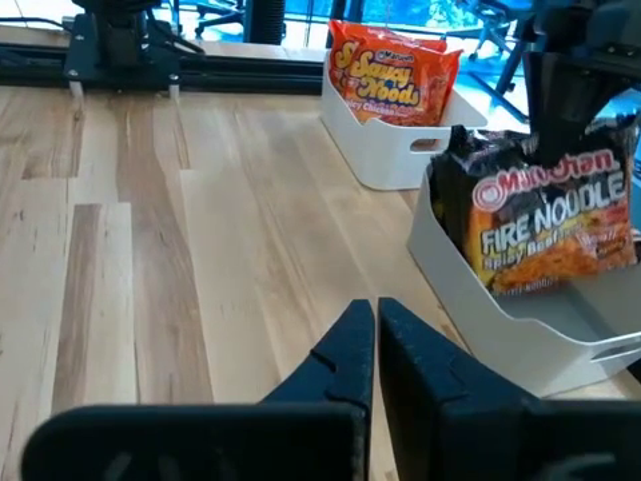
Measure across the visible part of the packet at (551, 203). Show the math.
Real size ≈ 14.2 cm
Edges: (436, 214), (630, 197)
Size in pixels = √((630 − 436)² + (214 − 197)²) = 195 px
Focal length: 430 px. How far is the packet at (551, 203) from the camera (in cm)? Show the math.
Depth = focal length × real size / size in pixels = 430 × 14.2 / 195 = 31.3 cm
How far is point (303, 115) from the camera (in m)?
0.572
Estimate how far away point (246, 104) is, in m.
0.563
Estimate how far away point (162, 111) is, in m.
0.511
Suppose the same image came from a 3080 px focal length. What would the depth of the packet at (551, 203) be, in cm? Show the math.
Depth = focal length × real size / size in pixels = 3080 × 14.2 / 195 = 224.3 cm
